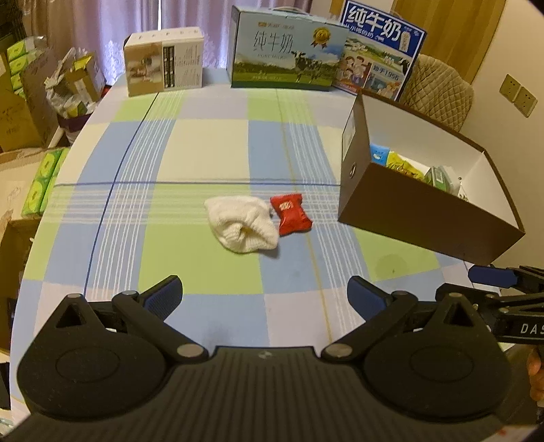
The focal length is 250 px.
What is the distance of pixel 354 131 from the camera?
384mm

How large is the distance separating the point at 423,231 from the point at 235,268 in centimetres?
27.5

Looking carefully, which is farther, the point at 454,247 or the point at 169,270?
the point at 454,247

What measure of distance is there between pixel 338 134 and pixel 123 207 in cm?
43.1

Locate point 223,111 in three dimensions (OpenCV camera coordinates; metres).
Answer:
(-0.087, -0.221, 0.493)

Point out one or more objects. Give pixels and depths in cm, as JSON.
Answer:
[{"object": "red snack packet", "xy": [291, 213], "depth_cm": 33.3}, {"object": "brown box", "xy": [418, 211], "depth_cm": 30.0}, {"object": "small white-and-tan box", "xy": [163, 63], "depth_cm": 45.5}, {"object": "checked tablecloth", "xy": [204, 150], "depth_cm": 41.3}]

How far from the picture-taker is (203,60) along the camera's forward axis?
4.186 ft

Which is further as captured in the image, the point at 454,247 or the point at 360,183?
the point at 454,247

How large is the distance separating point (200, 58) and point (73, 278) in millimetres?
499

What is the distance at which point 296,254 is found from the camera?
1.056 ft

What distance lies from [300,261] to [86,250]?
0.28 meters

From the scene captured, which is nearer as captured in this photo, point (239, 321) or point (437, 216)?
point (239, 321)

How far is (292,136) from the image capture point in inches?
18.61

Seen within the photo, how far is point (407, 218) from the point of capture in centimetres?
31.7

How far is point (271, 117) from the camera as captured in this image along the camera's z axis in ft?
1.65

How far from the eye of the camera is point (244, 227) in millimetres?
289

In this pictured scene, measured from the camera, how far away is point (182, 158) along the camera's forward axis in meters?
0.40

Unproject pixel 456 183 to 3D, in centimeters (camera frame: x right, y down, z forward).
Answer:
(36.7, -6.5, 38.4)
